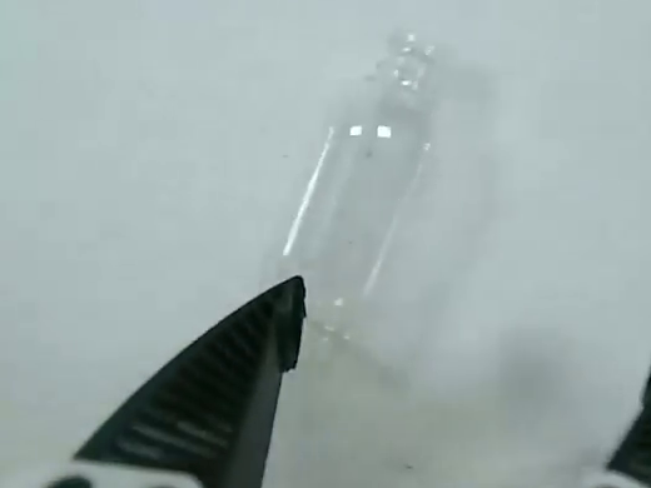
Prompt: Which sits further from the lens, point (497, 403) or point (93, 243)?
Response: Point (93, 243).

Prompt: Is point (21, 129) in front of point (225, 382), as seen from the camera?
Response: No.

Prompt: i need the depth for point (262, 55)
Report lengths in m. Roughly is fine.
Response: 0.20 m.

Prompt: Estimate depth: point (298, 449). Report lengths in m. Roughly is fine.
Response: 0.23 m.

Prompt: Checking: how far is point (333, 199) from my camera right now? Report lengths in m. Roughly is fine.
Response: 0.20 m.

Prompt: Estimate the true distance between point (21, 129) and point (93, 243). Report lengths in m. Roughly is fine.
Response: 0.06 m.

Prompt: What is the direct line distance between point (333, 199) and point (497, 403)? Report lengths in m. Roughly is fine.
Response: 0.09 m.

